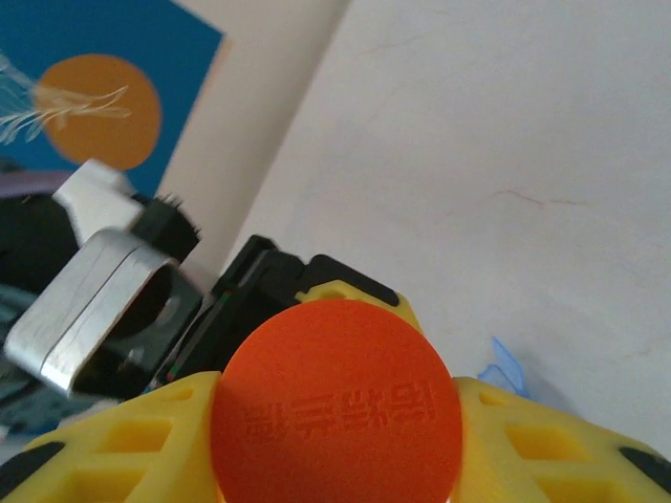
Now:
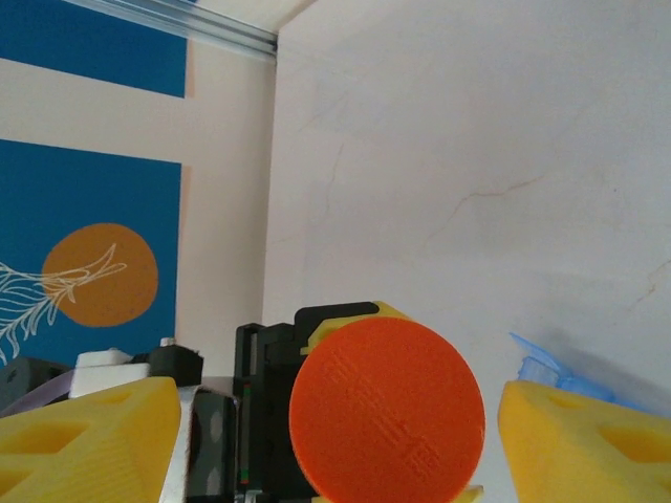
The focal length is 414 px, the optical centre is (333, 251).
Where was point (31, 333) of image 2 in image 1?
[6, 141]
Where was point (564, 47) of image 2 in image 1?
out of view
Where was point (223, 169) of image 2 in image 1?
[265, 60]
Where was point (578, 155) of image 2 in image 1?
[638, 197]
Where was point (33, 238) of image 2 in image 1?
[40, 40]
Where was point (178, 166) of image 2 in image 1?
[219, 35]
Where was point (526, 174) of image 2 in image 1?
[575, 194]
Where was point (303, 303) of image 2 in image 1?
[291, 226]
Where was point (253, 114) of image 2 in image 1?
[317, 17]
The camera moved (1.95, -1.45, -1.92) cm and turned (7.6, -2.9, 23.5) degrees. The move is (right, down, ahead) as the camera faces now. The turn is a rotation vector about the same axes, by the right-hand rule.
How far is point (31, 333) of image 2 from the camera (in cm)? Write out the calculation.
In image 1: (6, 141)
Lens distortion: small
Without the rotation = (6, 141) rotated by (-7.6, 2.9, -23.5) degrees = (35, 328)
Disparity in y = 328 − 333 = -5 px, too small to triangulate
Estimated depth ≈ 58.2 cm
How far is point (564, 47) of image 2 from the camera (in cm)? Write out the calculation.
In image 1: out of view, so can't triangulate
Estimated depth ≈ 29.9 cm
